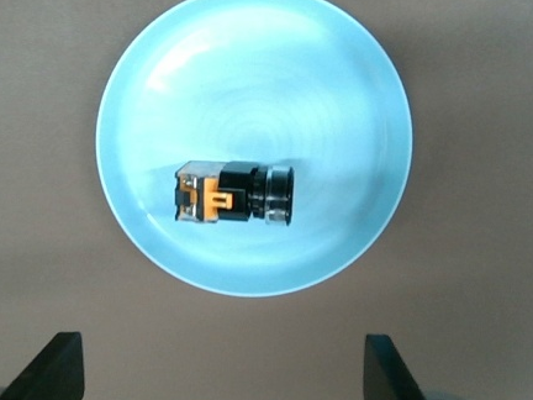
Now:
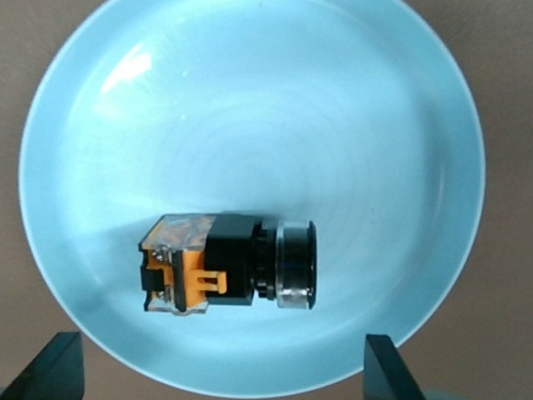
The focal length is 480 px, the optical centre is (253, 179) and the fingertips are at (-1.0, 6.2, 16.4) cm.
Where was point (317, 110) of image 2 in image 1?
[302, 94]
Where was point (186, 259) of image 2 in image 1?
[206, 184]
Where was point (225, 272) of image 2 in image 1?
[231, 194]
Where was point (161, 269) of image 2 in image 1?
[188, 192]
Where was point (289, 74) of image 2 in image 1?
[283, 68]
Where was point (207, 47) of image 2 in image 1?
[229, 46]
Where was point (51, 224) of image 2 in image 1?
[113, 161]
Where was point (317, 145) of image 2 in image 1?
[300, 118]
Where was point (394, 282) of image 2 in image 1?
[349, 220]
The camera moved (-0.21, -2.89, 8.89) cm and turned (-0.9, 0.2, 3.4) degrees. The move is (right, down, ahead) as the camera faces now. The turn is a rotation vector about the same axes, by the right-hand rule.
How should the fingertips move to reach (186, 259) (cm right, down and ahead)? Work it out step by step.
In image 1: (206, 184)
Lens distortion: small
Corrected for the turn = (206, 184) rotated by (0.9, -0.2, -3.4) degrees = (204, 179)
Parallax in y = 179 - 259 = -80 px
Pixels from centre = 179 - 179 = 0 px
Depth = (focal length * move down - pixels from centre * move ahead) / parallax = (480 * (-2.89) - 0 * 8.89) / (-80) = (-1387.2 - 0) / (-80) = -1387.2 / (-80) = 17.3 cm
Right of the camera = (x - centre x) * depth / focal length = (186 - 253) * 17.3 / 480 = -2.4 cm
Down from the camera = (y - centre y) * depth / focal length = (259 - 179) * 17.3 / 480 = 2.9 cm
Offset = (right, down, depth) - fingertips = (-2.4, 2.9, 17.3) - (-1.0, 6.2, 16.4) = (-1.4, -3.3, 0.9) cm
Is that point where the fingertips would close? no
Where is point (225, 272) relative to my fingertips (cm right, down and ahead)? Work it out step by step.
In image 1: (231, 194)
Lens distortion: small
Corrected for the turn = (231, 194) rotated by (0.9, -0.2, -3.4) degrees = (230, 188)
Parallax in y = 188 - 272 = -84 px
Pixels from centre = 188 - 179 = 9 px
Depth = (focal length * move down - pixels from centre * move ahead) / parallax = (480 * (-2.89) - 9 * 8.89) / (-84) = (-1387.2 - 80.01) / (-84) = -1467.21 / (-84) = 17.5 cm
Right of the camera = (x - centre x) * depth / focal length = (225 - 253) * 17.5 / 480 = -1.0 cm
Down from the camera = (y - centre y) * depth / focal length = (272 - 179) * 17.5 / 480 = 3.4 cm
Offset = (right, down, depth) - fingertips = (-1.0, 3.4, 17.5) - (-1.0, 6.2, 16.4) = (0.0, -2.8, 1.1) cm
Is that point where the fingertips would close? no
